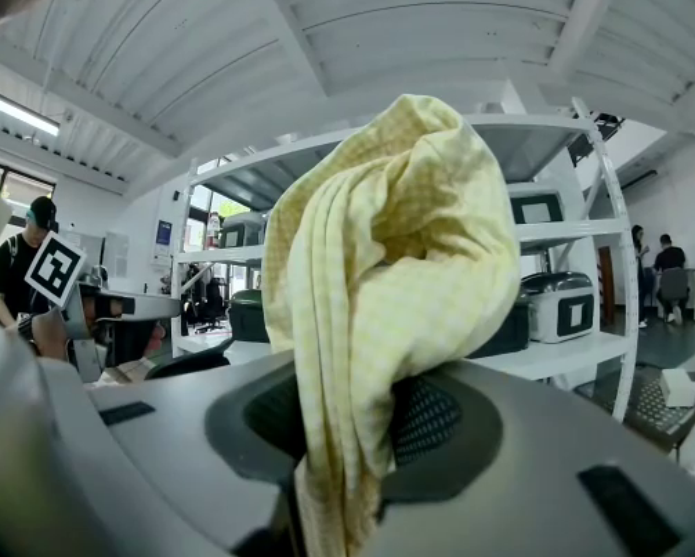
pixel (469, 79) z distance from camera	87.7 cm
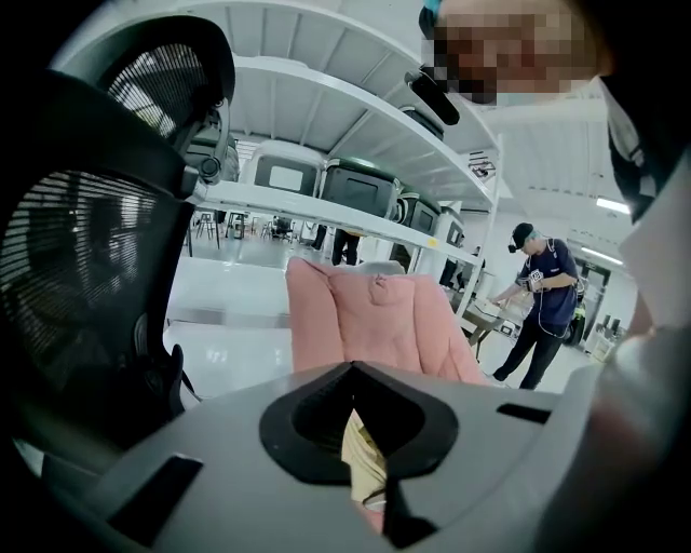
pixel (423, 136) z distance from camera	46.7 cm
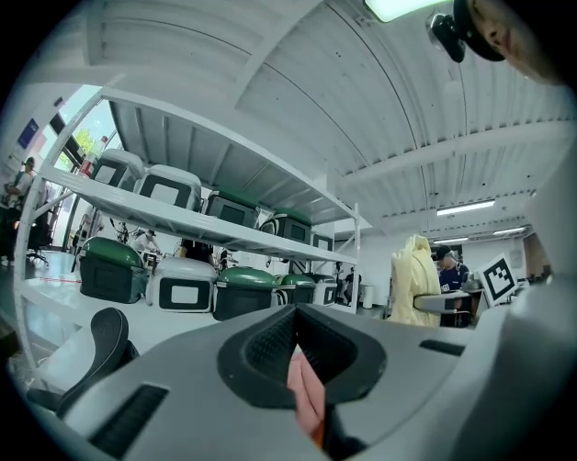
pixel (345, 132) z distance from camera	132.1 cm
